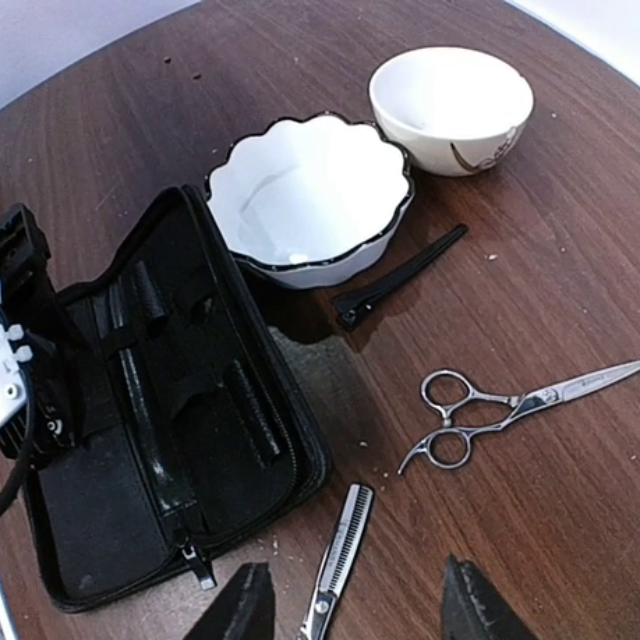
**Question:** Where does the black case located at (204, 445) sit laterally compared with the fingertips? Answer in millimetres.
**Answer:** Left by 81 millimetres

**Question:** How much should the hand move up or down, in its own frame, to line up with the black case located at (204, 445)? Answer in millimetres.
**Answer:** Down by 68 millimetres

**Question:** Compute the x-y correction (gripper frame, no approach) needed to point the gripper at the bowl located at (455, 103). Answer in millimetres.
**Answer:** Right by 77 millimetres, up by 115 millimetres

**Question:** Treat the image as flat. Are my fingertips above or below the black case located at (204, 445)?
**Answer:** Below

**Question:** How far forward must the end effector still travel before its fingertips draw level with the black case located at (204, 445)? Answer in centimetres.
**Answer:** 13.7 centimetres

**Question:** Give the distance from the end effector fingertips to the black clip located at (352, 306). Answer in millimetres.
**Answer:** 198 millimetres

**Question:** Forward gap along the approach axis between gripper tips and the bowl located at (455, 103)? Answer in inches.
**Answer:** 11.9 inches

